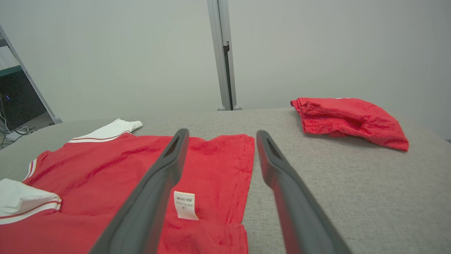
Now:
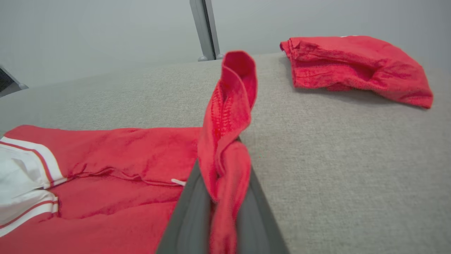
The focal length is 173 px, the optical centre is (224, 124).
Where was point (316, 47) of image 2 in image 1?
[319, 106]
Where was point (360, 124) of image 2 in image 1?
[356, 160]
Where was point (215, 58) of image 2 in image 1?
[231, 108]
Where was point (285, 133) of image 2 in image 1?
[300, 165]
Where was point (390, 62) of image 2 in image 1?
[372, 117]
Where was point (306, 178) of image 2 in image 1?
[318, 195]
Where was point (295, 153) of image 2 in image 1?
[309, 178]
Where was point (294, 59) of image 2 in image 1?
[303, 113]
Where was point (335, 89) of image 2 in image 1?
[335, 135]
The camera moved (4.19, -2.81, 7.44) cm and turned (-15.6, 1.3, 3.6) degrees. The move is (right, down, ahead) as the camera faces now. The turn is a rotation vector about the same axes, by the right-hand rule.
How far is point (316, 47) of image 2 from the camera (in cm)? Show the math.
Match in image 1: (319, 106)
Lens distortion: small
With the camera's turn undone = (319, 106) rotated by (15.6, -1.3, -3.6) degrees = (318, 50)
Parallax in y = 50 - 47 = 3 px, too small to triangulate
Depth ≈ 20.7 cm
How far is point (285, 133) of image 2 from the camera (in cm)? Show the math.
Match in image 1: (300, 165)
Lens distortion: small
With the camera's turn undone = (300, 165) rotated by (15.6, -1.3, -3.6) degrees = (295, 112)
Parallax in y = 112 - 133 = -21 px
Pixels from centre = 112 - 124 = -12 px
Depth = (focal length × move down - pixels from centre × move ahead) / parallax = (173 × (-2.81) - (-12) × 7.44) / (-21) = (-486.13 - (-89.28)) / (-21) = -396.85 / (-21) = 18.9 cm
